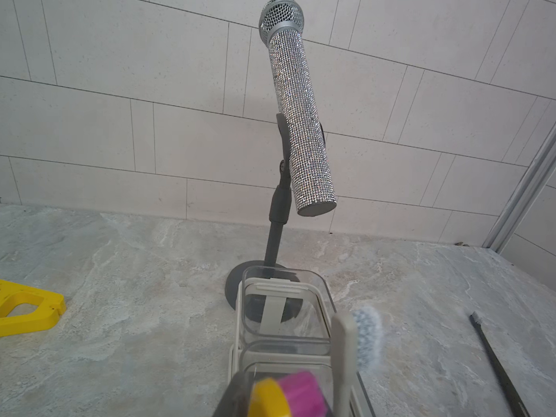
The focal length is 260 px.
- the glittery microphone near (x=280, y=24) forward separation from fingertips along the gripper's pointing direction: 10.7in
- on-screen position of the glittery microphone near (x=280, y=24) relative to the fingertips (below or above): above
